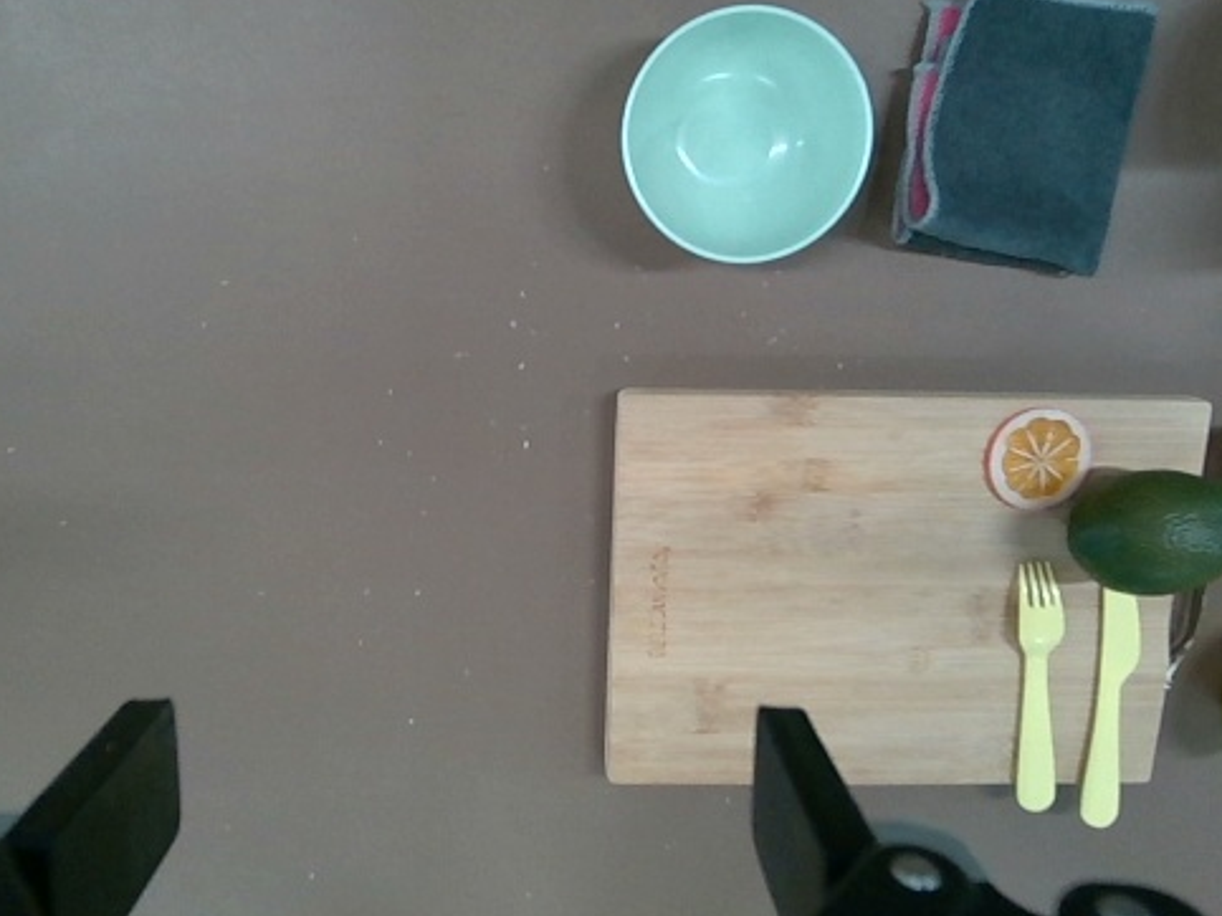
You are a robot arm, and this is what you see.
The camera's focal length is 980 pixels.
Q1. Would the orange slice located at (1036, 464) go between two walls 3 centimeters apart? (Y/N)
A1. N

